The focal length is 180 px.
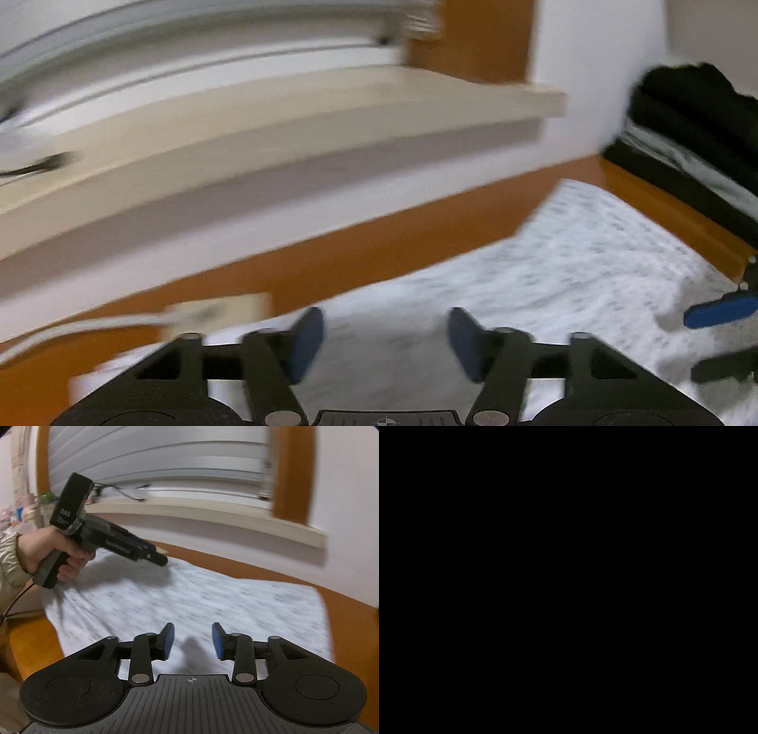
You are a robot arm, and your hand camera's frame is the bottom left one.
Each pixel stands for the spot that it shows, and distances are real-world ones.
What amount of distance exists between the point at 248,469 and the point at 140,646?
0.432 meters

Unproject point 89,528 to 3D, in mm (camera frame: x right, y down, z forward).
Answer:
(-126, -69, 181)

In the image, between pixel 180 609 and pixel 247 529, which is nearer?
pixel 180 609

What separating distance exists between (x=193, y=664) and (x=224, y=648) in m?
0.078

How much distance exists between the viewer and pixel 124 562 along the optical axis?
31.1cm

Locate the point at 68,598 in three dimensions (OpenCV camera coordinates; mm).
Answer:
(-183, 21, 214)

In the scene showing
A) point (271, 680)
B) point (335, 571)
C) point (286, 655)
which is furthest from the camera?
point (335, 571)

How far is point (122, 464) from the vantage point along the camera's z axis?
1.621 feet

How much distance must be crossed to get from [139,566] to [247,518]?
222mm

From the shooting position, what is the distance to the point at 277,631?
0.605 feet

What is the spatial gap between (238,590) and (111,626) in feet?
0.571

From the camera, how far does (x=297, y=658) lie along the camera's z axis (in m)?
0.068

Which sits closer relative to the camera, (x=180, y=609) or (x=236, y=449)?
(x=180, y=609)

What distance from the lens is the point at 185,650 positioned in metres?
0.167

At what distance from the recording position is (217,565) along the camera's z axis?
0.326 metres

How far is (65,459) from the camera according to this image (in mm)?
621

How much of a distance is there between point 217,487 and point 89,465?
62.9 centimetres

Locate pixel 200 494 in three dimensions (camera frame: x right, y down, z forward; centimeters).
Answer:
(2.1, -24.1, 42.8)

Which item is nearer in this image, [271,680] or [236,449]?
[271,680]

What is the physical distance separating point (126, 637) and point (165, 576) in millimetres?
129

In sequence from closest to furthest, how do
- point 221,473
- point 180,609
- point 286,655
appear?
point 286,655
point 180,609
point 221,473

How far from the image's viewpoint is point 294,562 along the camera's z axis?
0.329 metres

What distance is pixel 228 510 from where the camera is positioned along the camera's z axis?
31.9 cm
